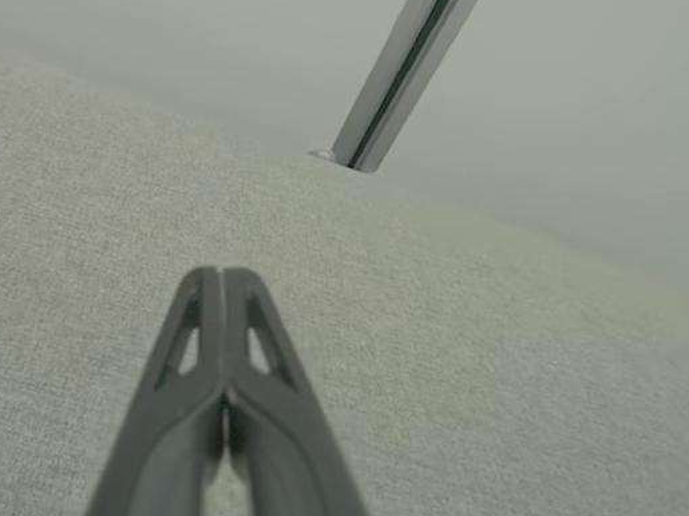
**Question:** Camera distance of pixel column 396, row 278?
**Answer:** 0.36 m.

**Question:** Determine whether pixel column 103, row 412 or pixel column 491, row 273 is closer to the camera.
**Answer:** Pixel column 103, row 412.

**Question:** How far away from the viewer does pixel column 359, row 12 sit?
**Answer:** 0.73 m.

